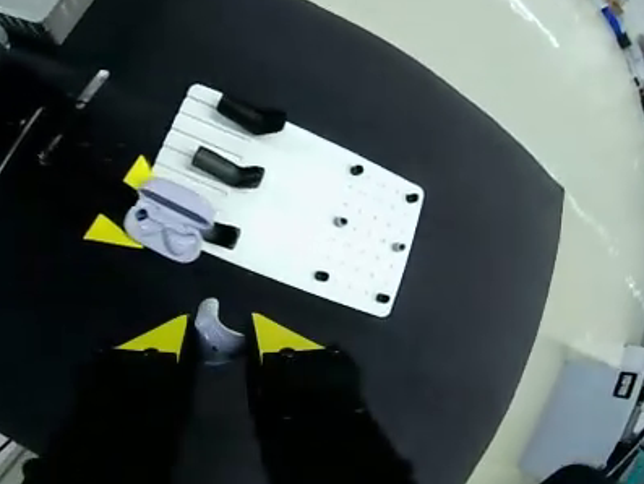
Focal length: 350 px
> What's the distance between the point at (474,28) and the point at (356,195) (millimeters)?
It's about 415 mm.
> What's the distance from my viewpoint to the point at (8,10) (millimeters)?
Close to 170 mm.
> Checking: how far is the point at (356,195) from my camera right now (millimeters)?
Roughly 373 mm from the viewpoint.
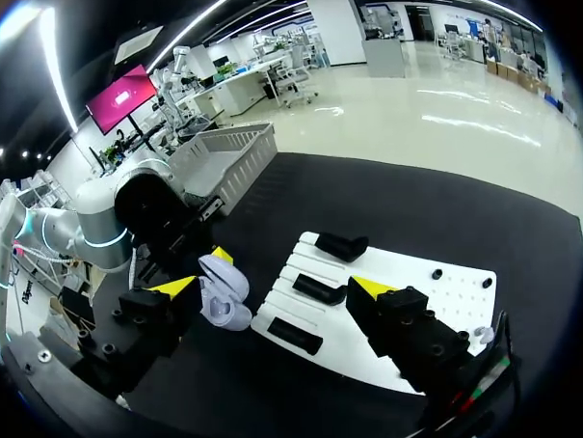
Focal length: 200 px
> What's the distance between the point at (280,147) and the point at (379,68) (millimeters)?
It's about 2626 mm.
> What's the distance from my viewpoint to the point at (192,228) (millimeters)?
Close to 199 mm.
> Checking: how far is the point at (226,177) from my camera right now (millimeters)?
Roughly 364 mm from the viewpoint.
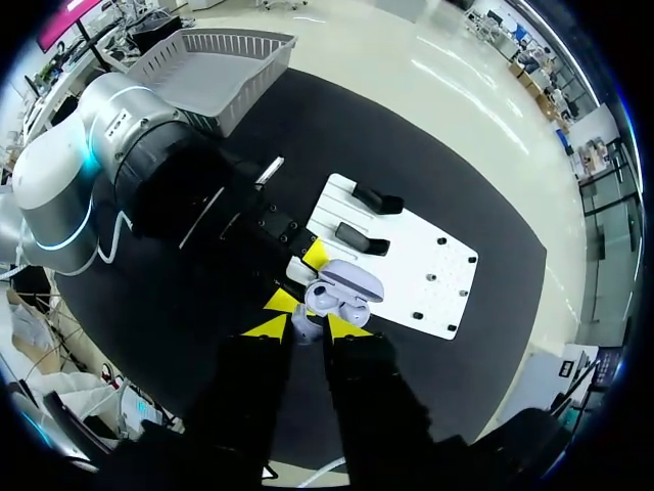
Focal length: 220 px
> What's the distance between the point at (178,138) and the point at (270,241) (millimeters)?
It's about 97 mm.
> What's the distance from my viewpoint to the point at (278,193) (millimeters)?
Close to 286 mm.
> Checking: how far is the point at (178,138) from my camera right now (millimeters)?
Roughly 85 mm from the viewpoint.
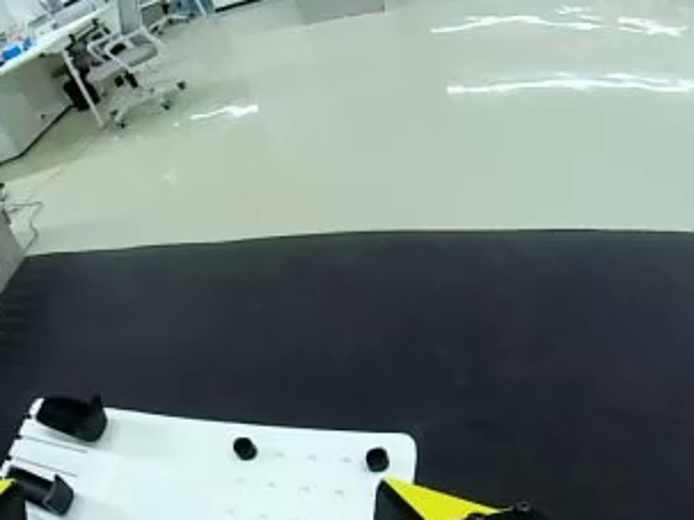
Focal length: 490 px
> What's the distance between the point at (69,115) and the point at (211,33) (millimeters)?
It's about 1598 mm.
> What's the distance from my viewpoint to the point at (69,115) (millimeters)?
Close to 3579 mm.
> Checking: how far is the point at (557,246) from my camera right now (millimeters)?
Roughly 352 mm from the viewpoint.
